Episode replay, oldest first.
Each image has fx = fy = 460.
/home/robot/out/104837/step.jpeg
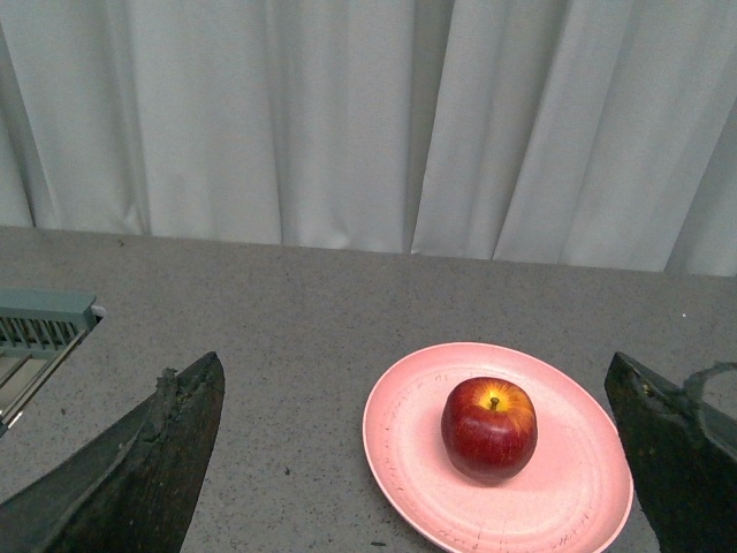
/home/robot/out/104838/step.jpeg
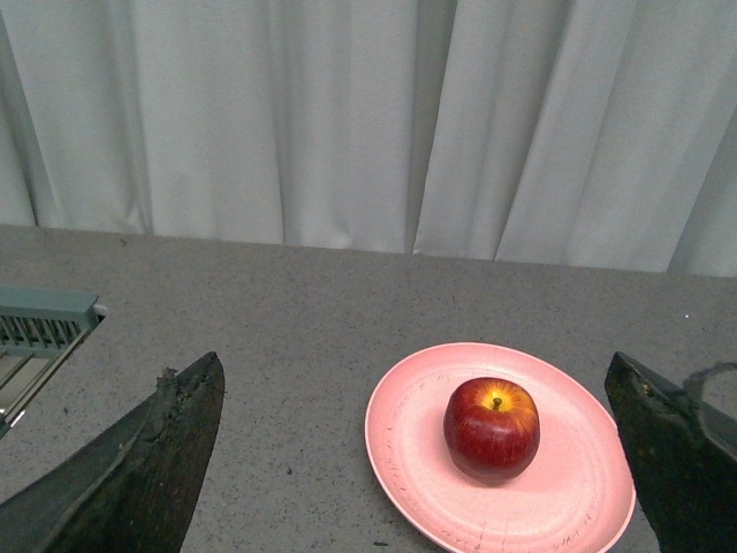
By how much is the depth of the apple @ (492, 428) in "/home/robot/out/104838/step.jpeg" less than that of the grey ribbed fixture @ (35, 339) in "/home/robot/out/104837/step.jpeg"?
22.9 centimetres
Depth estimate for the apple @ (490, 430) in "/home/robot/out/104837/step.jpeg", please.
approx. 35.0 centimetres
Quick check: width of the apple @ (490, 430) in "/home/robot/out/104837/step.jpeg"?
approx. 7.5 centimetres
